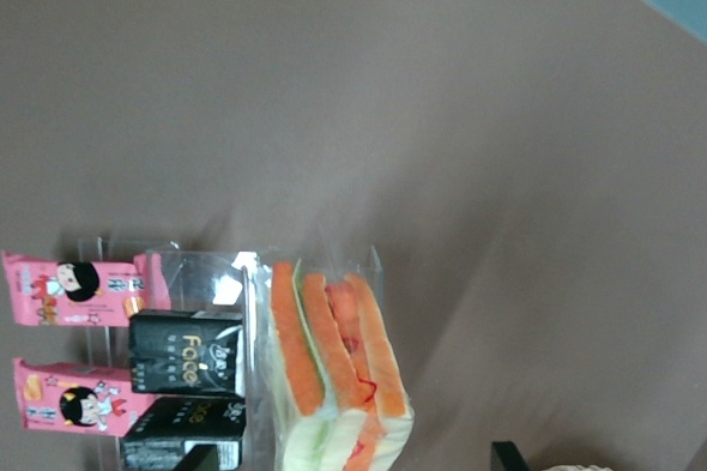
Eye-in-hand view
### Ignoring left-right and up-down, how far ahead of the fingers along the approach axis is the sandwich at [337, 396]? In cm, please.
1.1

